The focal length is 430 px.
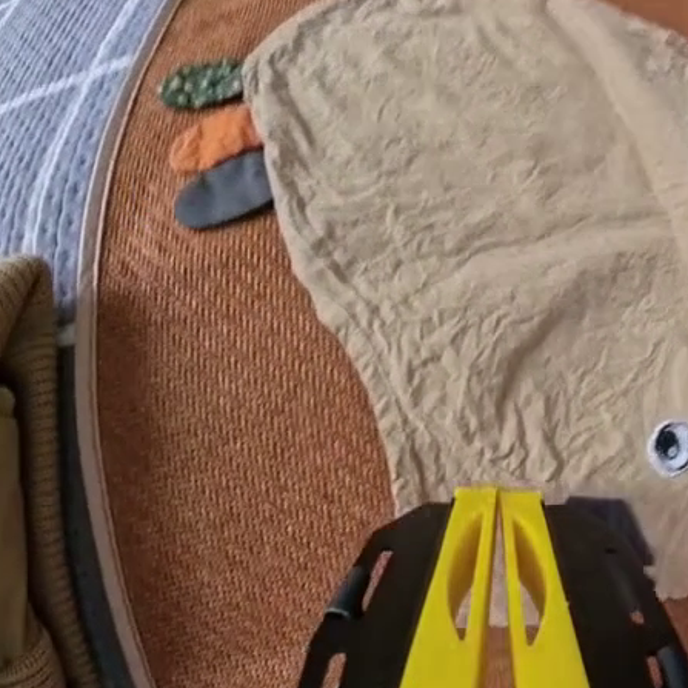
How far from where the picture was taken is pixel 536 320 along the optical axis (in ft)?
1.451

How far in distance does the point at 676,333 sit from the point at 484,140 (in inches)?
13.13

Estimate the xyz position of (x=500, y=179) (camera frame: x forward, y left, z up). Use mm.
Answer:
(487, -165, 201)

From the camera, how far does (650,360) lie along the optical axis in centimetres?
42.6

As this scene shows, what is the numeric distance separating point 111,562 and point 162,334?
0.224 meters

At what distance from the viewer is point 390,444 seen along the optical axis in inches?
16.31

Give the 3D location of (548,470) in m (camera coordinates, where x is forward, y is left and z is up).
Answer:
(0.386, -0.202, -0.120)

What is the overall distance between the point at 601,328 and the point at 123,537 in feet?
1.811

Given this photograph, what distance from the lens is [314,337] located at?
44.4 cm

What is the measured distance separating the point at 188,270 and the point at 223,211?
0.070 metres

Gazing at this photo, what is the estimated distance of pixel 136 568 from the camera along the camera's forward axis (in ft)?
1.260

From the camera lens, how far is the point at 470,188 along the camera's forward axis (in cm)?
48.3

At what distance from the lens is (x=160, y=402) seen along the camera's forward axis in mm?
426

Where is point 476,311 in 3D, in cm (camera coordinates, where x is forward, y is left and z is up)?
(44.7, -13.4, 3.7)

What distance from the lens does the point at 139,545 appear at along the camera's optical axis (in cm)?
39.0

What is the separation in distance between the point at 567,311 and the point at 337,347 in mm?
250

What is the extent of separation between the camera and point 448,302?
0.450 metres

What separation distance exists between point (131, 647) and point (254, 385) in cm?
29.3
